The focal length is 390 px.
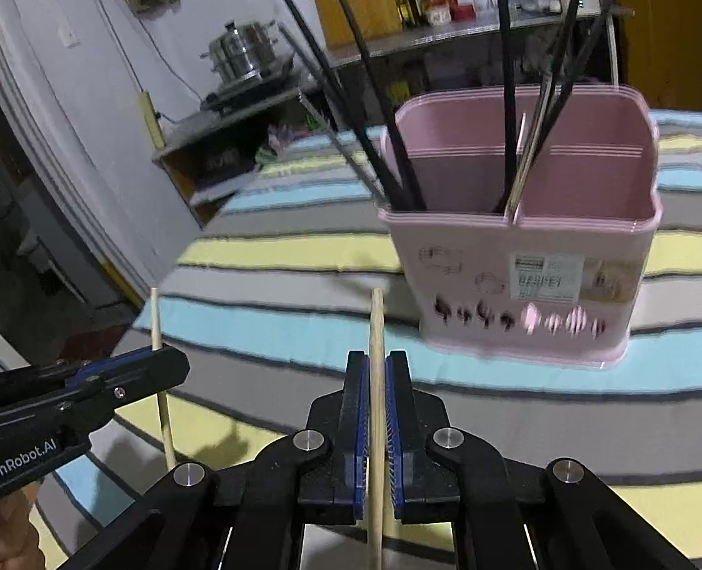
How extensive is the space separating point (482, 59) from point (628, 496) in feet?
5.34

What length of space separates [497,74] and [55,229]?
6.975ft

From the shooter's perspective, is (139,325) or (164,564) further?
(139,325)

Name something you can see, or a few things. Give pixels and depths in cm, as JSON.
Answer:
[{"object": "pink utensil holder", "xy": [525, 259], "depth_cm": 17.4}]

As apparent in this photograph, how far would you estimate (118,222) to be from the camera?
44.84 inches

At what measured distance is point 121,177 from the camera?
3.699 ft

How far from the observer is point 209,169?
1.46 m

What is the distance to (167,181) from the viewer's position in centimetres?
134.7

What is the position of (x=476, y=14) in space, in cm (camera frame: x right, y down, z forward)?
(48.5, -106.7, 118.6)

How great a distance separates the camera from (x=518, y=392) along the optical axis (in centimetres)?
21.2

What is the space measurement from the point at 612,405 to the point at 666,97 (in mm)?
1704

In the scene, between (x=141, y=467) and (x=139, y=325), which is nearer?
(x=141, y=467)

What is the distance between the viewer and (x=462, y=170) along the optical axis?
0.663 feet

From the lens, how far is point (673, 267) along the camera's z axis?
215 millimetres

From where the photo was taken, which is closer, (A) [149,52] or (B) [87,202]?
(B) [87,202]

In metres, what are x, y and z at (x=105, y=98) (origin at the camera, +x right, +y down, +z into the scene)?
(-0.881, -0.641, 1.040)

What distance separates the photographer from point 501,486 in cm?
6.2
